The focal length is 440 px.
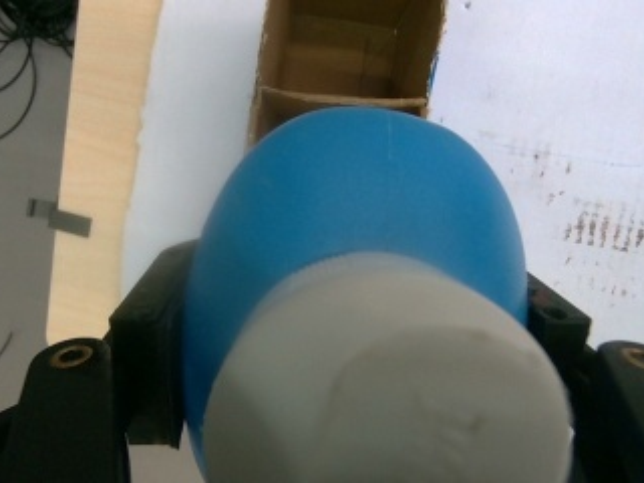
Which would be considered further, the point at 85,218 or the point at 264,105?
the point at 85,218

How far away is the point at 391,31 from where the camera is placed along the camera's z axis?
0.403 meters

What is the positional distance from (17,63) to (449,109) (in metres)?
1.117

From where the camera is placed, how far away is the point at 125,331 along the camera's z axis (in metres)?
0.082

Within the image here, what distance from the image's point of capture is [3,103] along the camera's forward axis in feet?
3.400

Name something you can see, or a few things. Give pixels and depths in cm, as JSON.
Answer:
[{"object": "box", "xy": [351, 49], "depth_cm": 40.3}]

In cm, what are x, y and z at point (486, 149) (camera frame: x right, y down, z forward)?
(15.2, -8.5, 42.1)

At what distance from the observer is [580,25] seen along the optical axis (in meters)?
0.407

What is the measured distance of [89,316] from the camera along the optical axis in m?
0.454

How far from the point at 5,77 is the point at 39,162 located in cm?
22.2

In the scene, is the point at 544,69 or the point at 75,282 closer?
the point at 544,69

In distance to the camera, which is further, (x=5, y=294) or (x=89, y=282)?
(x=5, y=294)

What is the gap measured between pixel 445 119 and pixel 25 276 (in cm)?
115.0

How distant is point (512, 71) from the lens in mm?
411

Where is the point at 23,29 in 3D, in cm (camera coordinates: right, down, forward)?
(-73.7, -52.5, 101.0)

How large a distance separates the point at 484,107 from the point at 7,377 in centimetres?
133.9

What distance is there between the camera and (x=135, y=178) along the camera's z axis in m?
0.425

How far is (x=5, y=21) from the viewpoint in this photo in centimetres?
100.6
